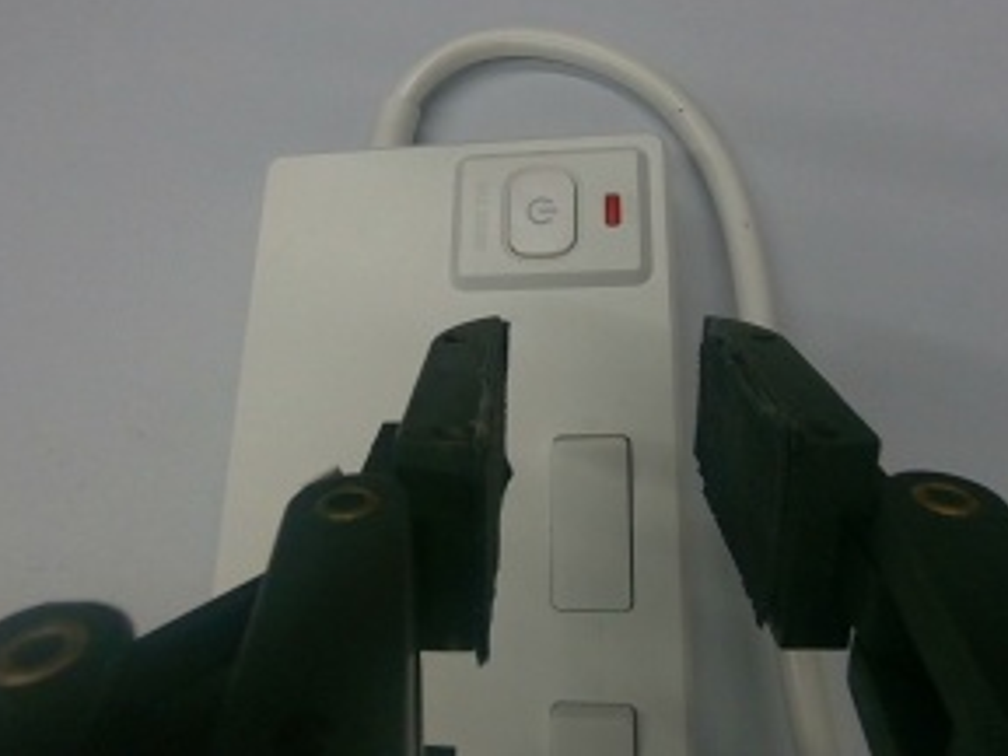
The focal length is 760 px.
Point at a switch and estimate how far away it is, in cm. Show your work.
Location: (540, 187)
Edge pixels: (505, 213), (575, 213)
Apparent size = 575 - 505 = 70 px
True size: about 1.4 cm
Distance from the camera = focal length * true size / apparent size = 760 * 1.4 / 70 = 15.2 cm
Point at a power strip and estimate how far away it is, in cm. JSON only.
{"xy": [428, 239], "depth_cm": 15.3}
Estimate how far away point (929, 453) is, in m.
0.15
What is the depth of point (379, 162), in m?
0.16
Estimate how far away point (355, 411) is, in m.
0.14
